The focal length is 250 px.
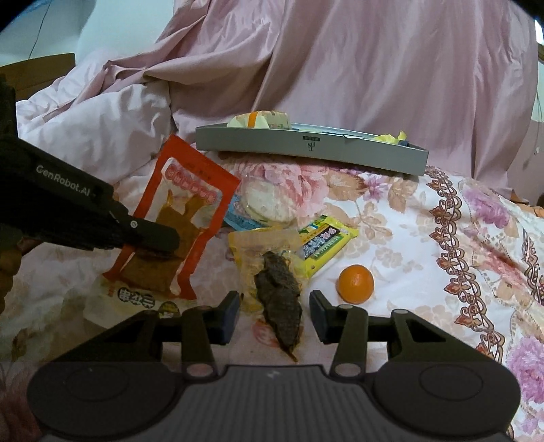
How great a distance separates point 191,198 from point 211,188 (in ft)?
0.058

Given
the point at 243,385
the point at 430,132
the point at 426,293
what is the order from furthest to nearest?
the point at 430,132 → the point at 426,293 → the point at 243,385

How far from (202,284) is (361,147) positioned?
0.250 m

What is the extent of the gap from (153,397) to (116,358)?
0.020 meters

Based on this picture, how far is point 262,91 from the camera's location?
1.626ft

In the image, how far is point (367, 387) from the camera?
0.162 feet

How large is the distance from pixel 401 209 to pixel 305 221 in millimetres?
136

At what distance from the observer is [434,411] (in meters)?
0.035

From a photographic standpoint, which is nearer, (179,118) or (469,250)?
(469,250)

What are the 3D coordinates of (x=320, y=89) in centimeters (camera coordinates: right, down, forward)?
(11.2, -36.3, 54.0)

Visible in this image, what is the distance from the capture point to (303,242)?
26.8cm

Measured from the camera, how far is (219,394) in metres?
0.047

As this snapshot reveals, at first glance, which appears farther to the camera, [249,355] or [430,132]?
[430,132]

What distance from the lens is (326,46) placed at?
499mm

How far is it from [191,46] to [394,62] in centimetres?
49.0

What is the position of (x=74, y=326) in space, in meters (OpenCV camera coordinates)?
(-0.169, 0.076, 0.154)

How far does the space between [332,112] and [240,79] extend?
233mm

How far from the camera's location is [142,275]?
173 millimetres

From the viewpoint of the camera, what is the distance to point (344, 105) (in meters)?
0.529

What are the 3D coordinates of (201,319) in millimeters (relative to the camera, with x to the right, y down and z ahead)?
(-26, 29, 83)

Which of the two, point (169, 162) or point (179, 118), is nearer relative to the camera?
point (169, 162)

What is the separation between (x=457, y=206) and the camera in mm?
276

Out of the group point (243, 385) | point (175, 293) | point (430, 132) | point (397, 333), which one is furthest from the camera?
point (430, 132)
